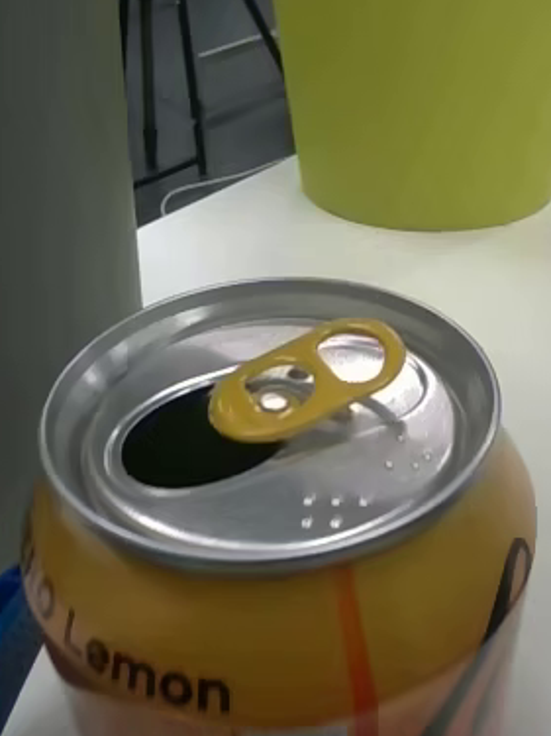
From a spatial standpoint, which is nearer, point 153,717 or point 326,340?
point 153,717

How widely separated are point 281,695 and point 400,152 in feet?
1.15

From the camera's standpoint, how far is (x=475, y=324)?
332 millimetres

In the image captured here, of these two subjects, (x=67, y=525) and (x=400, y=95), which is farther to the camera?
(x=400, y=95)

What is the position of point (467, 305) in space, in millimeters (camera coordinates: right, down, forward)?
(88, -29, 347)

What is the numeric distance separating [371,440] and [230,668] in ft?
0.09

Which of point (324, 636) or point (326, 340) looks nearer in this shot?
point (324, 636)

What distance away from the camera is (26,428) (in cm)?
20.2

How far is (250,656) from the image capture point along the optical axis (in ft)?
0.25

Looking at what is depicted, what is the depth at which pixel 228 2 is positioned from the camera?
3715mm

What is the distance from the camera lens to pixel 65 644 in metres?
0.09

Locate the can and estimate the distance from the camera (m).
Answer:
(279, 615), 0.076 m

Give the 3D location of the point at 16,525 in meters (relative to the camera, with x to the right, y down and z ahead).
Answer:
(-0.069, 0.042, 0.214)

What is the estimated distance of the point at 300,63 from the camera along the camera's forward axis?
0.40 meters

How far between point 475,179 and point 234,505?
0.35 meters

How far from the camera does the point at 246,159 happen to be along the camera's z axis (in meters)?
2.59

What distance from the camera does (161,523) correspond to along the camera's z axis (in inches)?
3.19

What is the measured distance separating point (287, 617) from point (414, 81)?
1.100ft
